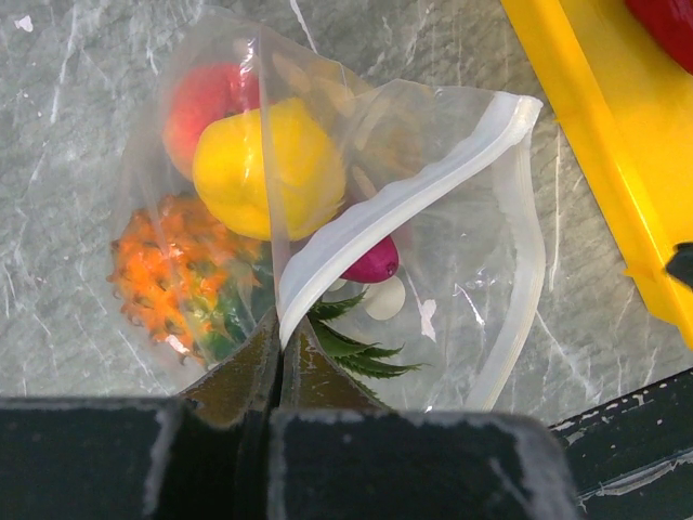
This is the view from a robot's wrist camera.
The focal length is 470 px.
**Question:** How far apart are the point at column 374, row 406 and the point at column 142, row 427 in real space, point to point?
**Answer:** about 4.9 centimetres

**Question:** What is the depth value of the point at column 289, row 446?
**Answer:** about 3.2 centimetres

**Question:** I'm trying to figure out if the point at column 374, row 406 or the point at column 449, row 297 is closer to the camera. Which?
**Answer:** the point at column 374, row 406

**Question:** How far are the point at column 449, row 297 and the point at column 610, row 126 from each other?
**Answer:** about 14.9 centimetres

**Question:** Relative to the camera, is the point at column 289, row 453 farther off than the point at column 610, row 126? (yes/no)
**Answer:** no

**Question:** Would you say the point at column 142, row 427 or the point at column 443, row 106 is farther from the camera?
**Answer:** the point at column 443, row 106

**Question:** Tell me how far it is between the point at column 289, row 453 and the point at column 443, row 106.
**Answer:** about 34.0 centimetres

